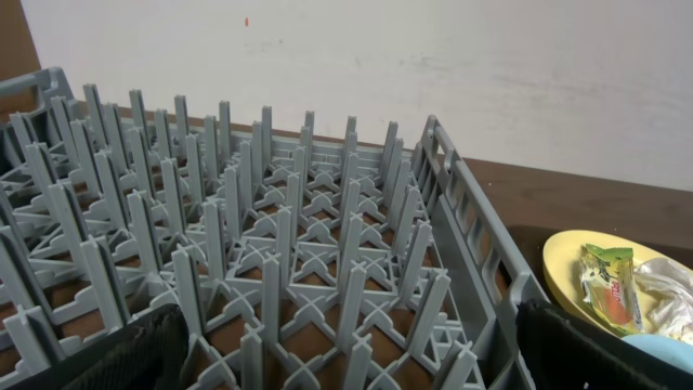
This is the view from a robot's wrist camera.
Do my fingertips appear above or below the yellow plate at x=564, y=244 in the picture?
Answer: below
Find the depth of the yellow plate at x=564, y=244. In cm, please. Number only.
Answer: 40.0
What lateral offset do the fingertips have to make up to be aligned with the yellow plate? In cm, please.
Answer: right 24.7
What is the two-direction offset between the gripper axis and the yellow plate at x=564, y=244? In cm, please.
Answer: right 24.7, then down 15.4
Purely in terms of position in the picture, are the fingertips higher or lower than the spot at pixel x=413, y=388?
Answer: higher
